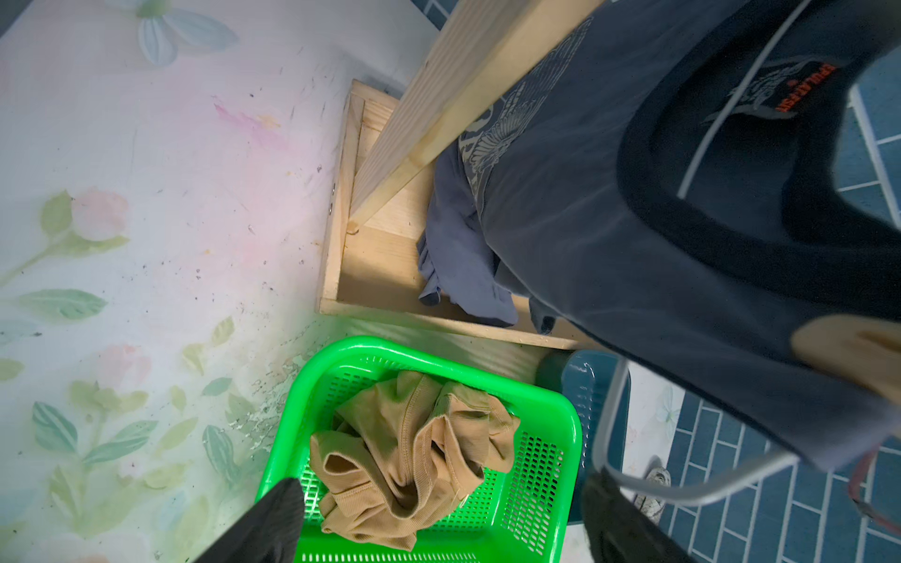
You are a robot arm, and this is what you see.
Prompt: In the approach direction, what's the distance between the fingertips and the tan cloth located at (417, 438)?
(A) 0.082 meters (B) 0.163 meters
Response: (B)

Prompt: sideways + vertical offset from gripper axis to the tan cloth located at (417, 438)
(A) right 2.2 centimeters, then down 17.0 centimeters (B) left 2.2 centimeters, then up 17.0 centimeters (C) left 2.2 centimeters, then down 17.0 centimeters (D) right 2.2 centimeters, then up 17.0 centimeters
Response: (C)

